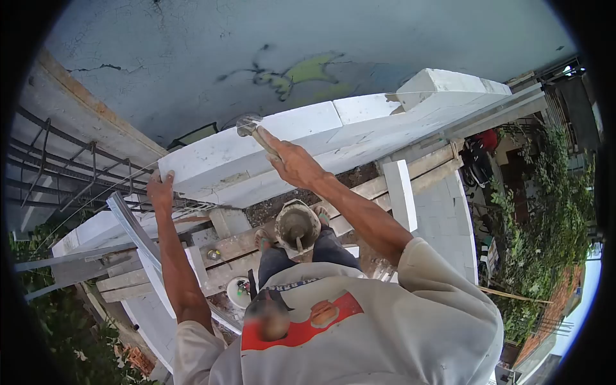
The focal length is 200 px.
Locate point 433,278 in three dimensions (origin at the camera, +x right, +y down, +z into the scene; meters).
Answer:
(0.186, 0.131, 0.231)

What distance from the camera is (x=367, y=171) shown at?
367.9 cm

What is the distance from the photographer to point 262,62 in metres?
1.135

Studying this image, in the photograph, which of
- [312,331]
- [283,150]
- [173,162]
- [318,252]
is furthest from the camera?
[318,252]

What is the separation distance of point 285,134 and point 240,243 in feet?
3.176

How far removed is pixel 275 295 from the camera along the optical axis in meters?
0.340

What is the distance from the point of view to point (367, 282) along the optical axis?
310mm

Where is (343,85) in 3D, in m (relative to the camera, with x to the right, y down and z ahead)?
(0.363, -1.124, 1.871)

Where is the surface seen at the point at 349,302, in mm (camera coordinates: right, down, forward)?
(62, 172, 267)

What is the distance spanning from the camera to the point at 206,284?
47.33 inches

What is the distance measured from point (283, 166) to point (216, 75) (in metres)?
1.113

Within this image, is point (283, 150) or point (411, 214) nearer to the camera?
point (283, 150)

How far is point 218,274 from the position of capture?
1.257m

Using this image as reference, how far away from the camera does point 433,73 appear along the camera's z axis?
51.3 cm

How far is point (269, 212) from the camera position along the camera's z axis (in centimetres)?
296.3

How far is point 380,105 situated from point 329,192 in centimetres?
48.5

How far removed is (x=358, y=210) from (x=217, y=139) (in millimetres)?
435

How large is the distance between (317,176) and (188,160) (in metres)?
0.386

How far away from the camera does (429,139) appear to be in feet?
7.313

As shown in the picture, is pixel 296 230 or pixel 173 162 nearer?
pixel 173 162

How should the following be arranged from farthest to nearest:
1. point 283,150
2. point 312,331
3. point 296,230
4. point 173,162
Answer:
point 296,230, point 173,162, point 283,150, point 312,331

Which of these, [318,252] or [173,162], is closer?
[173,162]

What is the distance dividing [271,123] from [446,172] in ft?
7.441
